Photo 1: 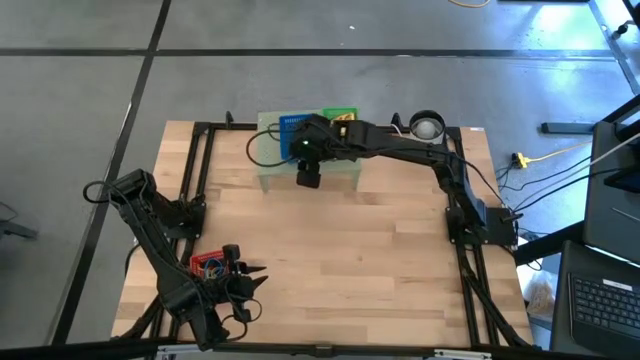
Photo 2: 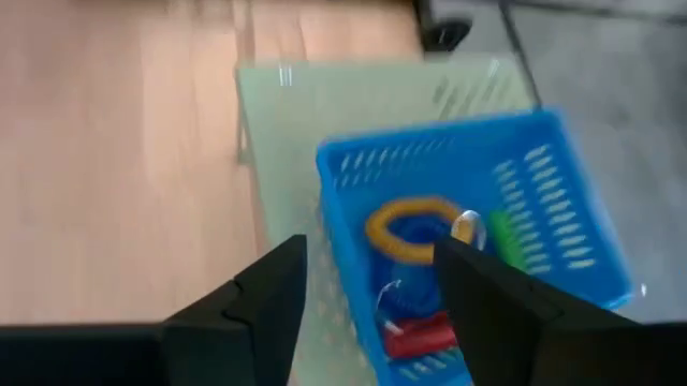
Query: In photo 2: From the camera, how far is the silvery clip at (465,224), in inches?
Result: 7.6
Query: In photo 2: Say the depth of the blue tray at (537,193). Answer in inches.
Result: 8.5
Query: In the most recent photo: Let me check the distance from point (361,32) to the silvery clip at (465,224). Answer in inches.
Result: 13.1
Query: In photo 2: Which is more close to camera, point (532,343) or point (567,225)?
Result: point (532,343)
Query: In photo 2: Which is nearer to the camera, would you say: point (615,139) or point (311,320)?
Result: point (311,320)
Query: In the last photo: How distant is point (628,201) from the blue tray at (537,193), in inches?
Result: 76.2
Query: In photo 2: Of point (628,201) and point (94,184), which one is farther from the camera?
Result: point (628,201)
